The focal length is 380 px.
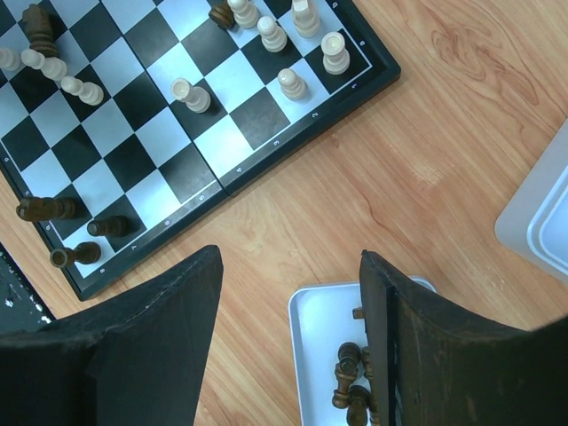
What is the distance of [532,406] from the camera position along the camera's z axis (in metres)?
0.040

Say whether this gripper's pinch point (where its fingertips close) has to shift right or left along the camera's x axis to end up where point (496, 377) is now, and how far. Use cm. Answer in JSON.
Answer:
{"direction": "right", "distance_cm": 2.5}

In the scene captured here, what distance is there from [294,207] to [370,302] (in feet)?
0.525

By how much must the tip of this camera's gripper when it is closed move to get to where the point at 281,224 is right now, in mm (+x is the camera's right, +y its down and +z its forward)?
(-3, -9, 126)

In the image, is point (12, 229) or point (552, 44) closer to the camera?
point (552, 44)

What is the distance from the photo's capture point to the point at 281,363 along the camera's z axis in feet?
0.913

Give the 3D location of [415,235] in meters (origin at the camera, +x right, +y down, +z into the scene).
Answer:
(0.090, 0.015, 0.256)

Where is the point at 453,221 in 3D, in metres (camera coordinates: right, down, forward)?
(0.115, 0.006, 0.251)

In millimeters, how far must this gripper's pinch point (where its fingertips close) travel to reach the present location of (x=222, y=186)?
131

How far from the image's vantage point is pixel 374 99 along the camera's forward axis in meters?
0.259

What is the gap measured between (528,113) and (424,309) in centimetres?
22.1

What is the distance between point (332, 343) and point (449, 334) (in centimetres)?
22.1

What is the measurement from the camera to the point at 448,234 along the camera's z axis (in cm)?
25.2

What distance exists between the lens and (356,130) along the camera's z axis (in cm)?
26.2

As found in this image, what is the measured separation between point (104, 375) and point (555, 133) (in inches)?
11.01

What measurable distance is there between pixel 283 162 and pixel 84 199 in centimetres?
15.1

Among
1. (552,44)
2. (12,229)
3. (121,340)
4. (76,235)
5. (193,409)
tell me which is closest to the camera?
(121,340)

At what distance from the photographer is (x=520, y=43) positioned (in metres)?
0.239

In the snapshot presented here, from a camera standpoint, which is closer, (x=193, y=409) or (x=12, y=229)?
(x=193, y=409)

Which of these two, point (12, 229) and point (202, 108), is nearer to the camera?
point (202, 108)

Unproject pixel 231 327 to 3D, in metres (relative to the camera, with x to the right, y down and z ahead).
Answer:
(-0.039, 0.085, 0.285)

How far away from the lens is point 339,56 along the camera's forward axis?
8.75 inches

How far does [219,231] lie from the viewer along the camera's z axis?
0.936 feet

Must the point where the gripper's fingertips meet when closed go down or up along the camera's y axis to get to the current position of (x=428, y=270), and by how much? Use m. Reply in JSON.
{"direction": "down", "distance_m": 0.022}

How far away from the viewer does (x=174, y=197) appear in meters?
0.275

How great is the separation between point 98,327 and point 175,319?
0.023 metres

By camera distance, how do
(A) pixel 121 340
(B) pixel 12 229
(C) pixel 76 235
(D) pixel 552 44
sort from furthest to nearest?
(B) pixel 12 229 > (C) pixel 76 235 > (D) pixel 552 44 > (A) pixel 121 340
